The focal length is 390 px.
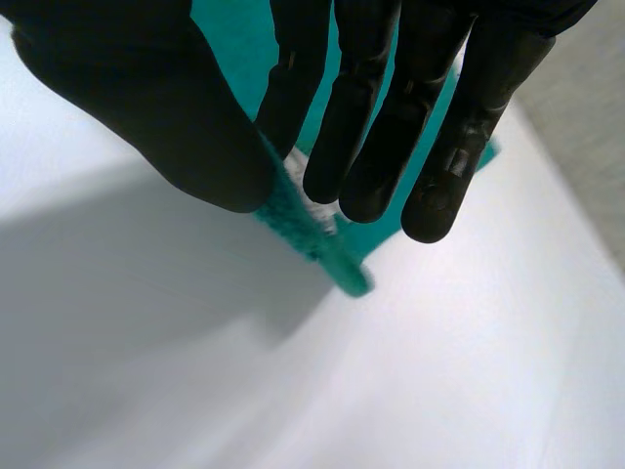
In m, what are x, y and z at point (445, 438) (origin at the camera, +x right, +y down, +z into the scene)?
(0.075, 0.114, 0.211)

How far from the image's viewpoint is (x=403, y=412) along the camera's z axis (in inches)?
7.85

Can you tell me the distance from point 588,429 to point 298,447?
0.28 metres

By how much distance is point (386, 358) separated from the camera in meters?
0.20

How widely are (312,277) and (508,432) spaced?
16.9cm

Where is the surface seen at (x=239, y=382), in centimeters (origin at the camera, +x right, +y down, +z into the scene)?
(-2.9, 6.4, 16.1)

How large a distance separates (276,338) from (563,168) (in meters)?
0.56

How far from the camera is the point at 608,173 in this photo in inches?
20.71

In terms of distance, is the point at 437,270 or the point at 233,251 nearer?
the point at 233,251

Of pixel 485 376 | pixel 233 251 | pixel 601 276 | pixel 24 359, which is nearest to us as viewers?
pixel 24 359

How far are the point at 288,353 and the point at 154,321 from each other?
2.40 inches

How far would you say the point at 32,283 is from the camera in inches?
5.29

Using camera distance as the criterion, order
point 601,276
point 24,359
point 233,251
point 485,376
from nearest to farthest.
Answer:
point 24,359, point 233,251, point 485,376, point 601,276

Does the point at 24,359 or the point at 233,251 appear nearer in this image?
the point at 24,359

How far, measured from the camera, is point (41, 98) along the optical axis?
15.6 centimetres

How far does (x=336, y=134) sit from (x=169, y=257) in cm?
8.7

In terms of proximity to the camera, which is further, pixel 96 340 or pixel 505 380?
pixel 505 380

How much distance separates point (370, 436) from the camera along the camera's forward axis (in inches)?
7.22

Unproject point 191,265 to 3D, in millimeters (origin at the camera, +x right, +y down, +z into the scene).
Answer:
(-51, 15, 167)

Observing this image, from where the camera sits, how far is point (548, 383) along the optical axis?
29.5 cm

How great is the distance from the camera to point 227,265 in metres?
0.18

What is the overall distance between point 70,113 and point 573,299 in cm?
45.2

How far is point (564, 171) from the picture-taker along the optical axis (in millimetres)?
558
